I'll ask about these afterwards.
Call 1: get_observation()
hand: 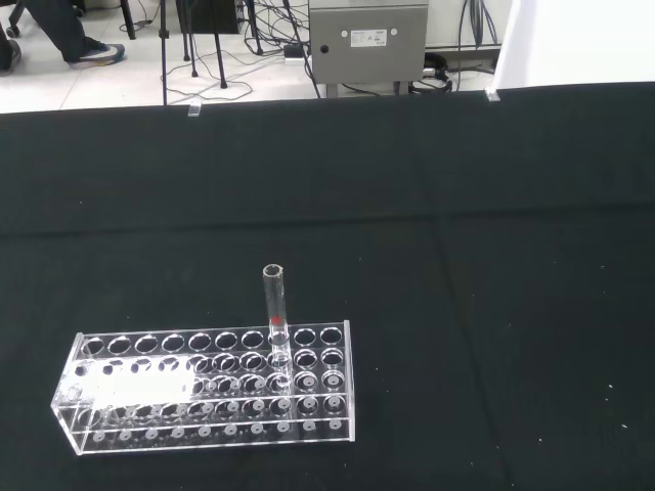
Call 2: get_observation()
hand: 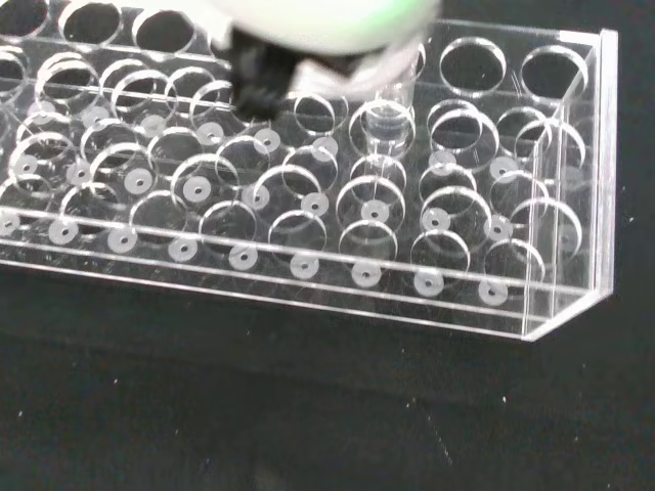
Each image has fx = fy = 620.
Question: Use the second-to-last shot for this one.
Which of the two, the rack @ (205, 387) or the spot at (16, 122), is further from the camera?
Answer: spot at (16, 122)

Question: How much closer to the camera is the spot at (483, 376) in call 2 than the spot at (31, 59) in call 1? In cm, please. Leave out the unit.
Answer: 268.1

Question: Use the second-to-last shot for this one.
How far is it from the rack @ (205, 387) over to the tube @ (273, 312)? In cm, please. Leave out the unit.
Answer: 9.1

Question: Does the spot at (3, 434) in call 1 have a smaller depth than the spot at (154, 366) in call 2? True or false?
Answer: false

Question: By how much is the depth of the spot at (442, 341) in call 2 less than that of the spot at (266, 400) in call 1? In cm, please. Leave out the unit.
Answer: 34.1

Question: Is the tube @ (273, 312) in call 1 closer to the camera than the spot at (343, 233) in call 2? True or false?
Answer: false

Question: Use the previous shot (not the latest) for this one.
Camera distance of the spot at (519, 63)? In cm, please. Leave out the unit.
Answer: 182.4

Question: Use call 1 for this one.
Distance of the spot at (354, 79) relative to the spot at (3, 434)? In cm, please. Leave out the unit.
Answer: 178.2

